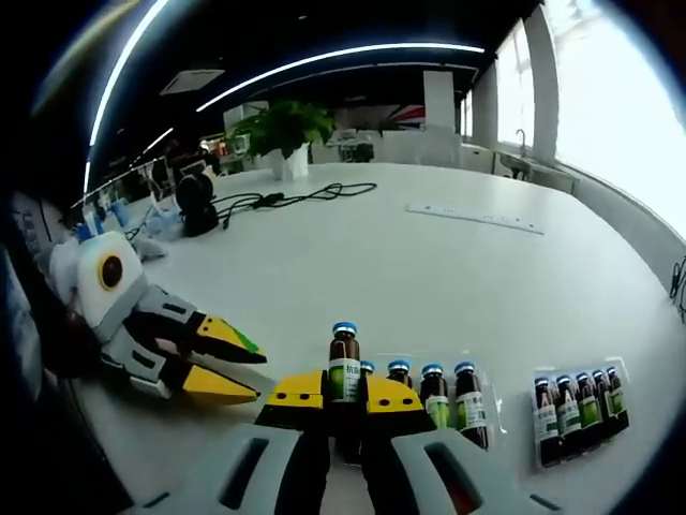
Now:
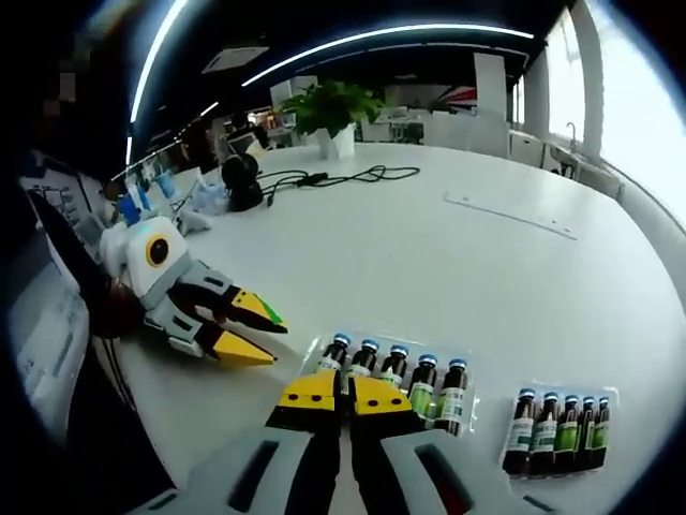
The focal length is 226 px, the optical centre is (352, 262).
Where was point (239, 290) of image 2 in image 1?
[204, 316]
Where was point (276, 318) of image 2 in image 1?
[251, 345]
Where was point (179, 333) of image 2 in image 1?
[141, 371]
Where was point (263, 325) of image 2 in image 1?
[237, 355]
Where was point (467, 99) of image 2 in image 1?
[416, 117]
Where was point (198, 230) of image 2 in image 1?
[154, 257]
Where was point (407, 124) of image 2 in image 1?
[356, 146]
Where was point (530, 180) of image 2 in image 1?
[487, 186]
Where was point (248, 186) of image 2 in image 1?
[203, 209]
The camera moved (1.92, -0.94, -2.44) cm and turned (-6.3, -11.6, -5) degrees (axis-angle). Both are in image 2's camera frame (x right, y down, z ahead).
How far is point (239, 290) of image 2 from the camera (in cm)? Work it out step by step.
In image 1: (204, 316)
Lens distortion: too large to triangulate
Estimated depth ≈ 19.0 cm
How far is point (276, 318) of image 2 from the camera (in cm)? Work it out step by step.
In image 1: (251, 345)
Lens distortion: too large to triangulate
Estimated depth ≈ 17.9 cm
